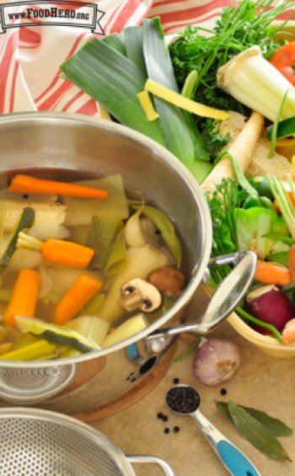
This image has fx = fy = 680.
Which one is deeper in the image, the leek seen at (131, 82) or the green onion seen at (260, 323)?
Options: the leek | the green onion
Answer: the leek
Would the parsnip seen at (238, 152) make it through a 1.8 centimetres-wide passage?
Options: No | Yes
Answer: No
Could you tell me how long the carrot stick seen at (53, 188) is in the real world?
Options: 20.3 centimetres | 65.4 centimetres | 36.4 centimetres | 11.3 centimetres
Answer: 11.3 centimetres
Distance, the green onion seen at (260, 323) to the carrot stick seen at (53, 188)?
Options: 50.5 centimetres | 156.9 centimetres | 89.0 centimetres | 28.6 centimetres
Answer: 28.6 centimetres
